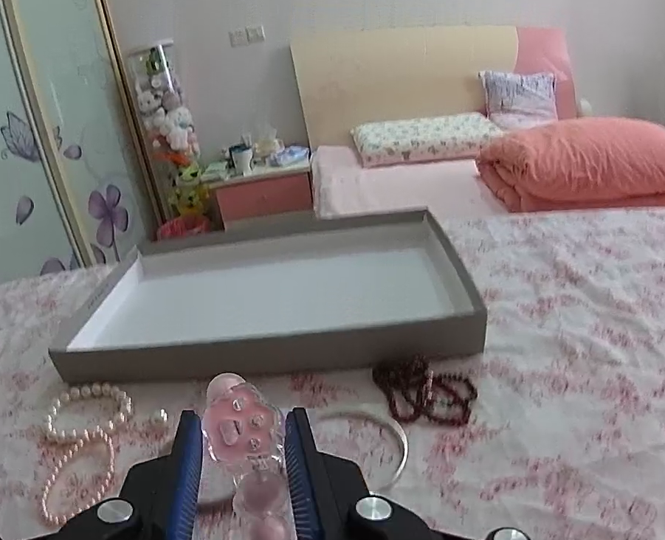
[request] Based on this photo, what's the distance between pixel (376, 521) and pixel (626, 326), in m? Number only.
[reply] 0.325
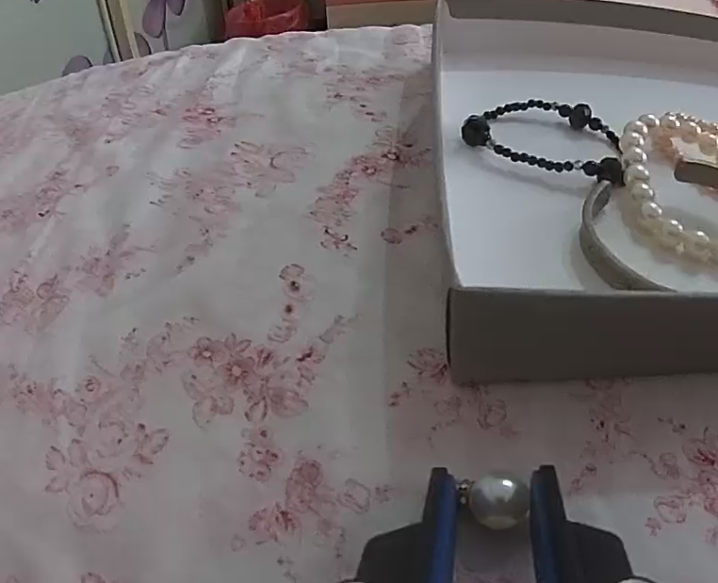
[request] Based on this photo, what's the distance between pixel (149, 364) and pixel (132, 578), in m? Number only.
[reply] 0.063
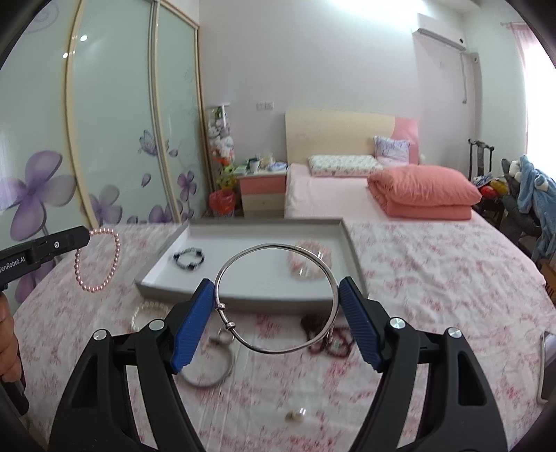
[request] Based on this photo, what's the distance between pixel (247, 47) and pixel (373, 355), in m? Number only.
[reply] 2.527
